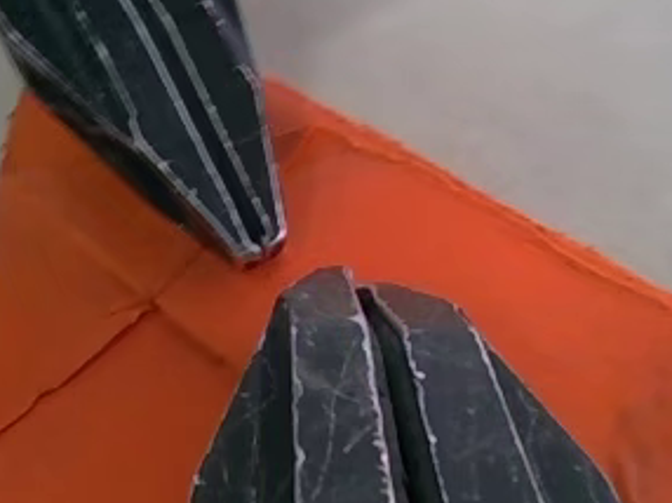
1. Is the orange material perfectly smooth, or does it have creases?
It has creases
2. Roughly how far is the point near x=113, y=414 from point x=480, y=285 in the actual scene? (in m) A rough figure will do. Return JSON.
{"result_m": 0.05}
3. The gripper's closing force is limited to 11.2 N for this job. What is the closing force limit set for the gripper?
11.2 N
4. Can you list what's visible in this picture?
Two dark gripper fingers, orange cloth-like sheet, pale surface
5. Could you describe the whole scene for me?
Two dark, scratched gripper fingers with worn, pale edges reach over a bright orange, cloth-like sheet. The sheet has visible crease lines and lies on a plain pale grey surface. The view is close up and a bit blurry.
6. what is distance of the point near x=113, y=414 to the camera
(in m) A rough figure will do. Return JSON.
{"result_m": 0.11}
